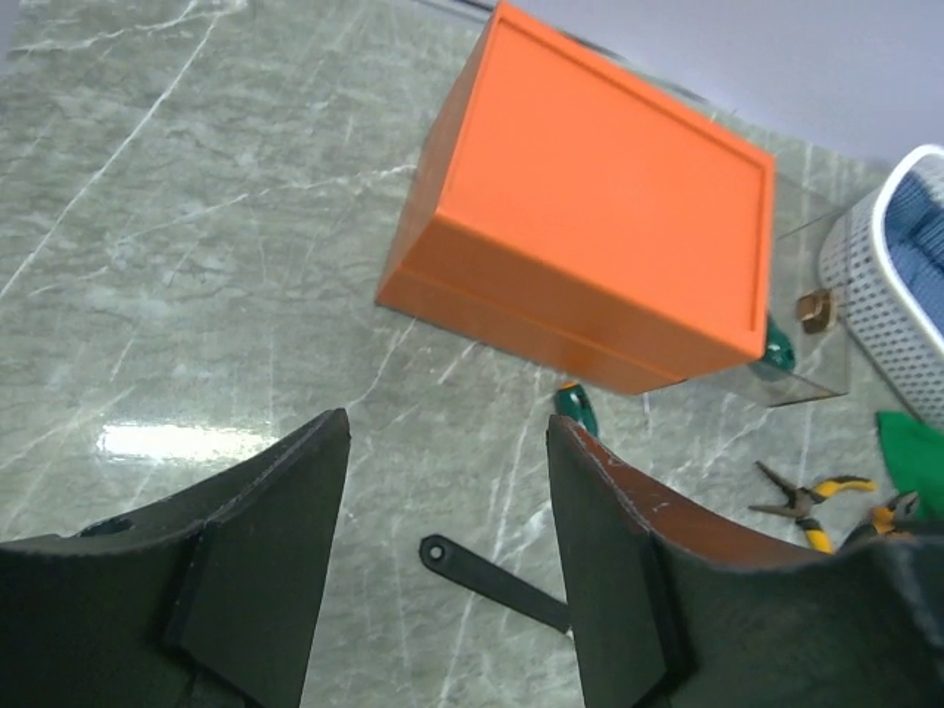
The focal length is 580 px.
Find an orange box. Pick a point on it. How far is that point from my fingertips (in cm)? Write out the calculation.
Where the fingertips would meet: at (447, 426), depth ≈ 14.9 cm
Orange box: at (584, 229), depth ≈ 34.2 cm
Forward = object depth − fingertip depth = 34.2 − 14.9 = 19.3 cm
Right of the fingertips ≈ 7.4 cm
Down from the fingertips ≈ -9.4 cm
Straight-line distance = √(forward² + right² + down²) = √(19.3² + 7.4² + (-9.4)²) = 22.7 cm
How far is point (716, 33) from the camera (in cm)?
58.0
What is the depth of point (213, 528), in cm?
7.3
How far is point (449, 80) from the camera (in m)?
0.51
